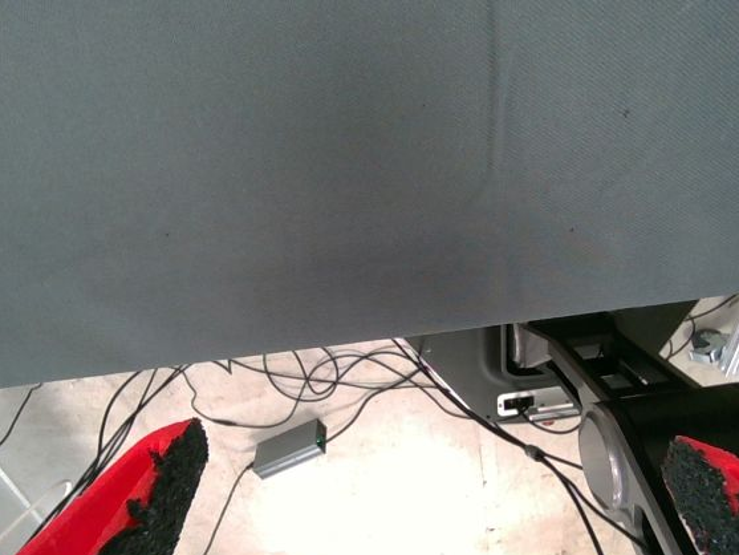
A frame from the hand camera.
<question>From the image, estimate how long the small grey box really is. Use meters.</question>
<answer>0.2m.</answer>
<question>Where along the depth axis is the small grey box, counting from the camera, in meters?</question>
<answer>1.4m.</answer>
